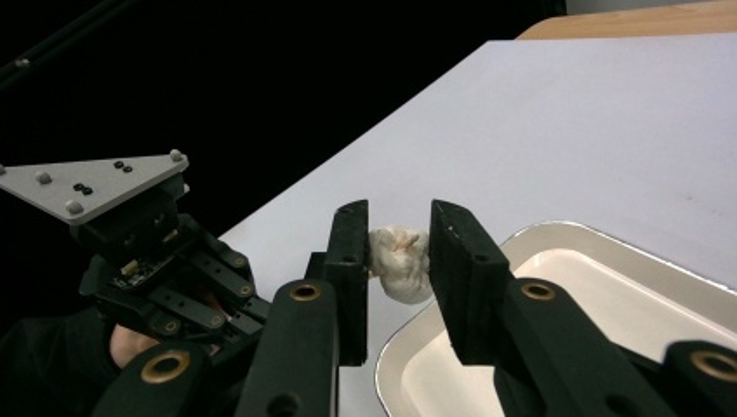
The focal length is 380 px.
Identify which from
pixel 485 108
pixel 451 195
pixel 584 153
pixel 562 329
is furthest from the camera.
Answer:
pixel 485 108

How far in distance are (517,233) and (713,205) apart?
0.101 metres

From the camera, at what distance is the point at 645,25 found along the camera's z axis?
0.407 m

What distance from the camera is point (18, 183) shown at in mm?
181

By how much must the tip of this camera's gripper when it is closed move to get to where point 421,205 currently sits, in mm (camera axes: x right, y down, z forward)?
(40, -8, 228)

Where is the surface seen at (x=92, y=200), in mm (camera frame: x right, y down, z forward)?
(-132, -4, 180)

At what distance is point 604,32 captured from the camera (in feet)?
1.441

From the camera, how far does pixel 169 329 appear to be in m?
0.203

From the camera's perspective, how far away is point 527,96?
390mm

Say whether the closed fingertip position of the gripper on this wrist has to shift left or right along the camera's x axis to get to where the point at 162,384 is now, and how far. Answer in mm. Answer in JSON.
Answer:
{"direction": "left", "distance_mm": 38}

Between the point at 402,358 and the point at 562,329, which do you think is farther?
the point at 402,358

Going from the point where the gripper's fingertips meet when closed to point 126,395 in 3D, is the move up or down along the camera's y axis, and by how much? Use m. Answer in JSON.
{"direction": "down", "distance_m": 0.019}

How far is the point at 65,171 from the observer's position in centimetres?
18.9

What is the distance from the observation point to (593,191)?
0.831 ft

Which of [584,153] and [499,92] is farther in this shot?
[499,92]

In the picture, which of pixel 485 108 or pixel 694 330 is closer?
pixel 694 330

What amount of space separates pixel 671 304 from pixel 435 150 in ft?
0.854

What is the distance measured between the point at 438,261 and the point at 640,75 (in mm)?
342

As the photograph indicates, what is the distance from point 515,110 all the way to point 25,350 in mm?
449

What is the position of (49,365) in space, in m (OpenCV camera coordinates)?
(-0.216, 0.107, 0.255)

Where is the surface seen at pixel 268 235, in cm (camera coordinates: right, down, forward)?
(-11.8, 3.3, 45.0)

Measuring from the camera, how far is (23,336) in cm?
26.2

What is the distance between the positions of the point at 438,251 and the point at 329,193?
36.8cm

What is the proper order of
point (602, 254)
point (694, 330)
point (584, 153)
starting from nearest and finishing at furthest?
1. point (694, 330)
2. point (602, 254)
3. point (584, 153)

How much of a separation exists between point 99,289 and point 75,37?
825 millimetres

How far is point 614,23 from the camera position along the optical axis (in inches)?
17.41

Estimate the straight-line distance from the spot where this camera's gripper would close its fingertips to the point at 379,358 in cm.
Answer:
13.3
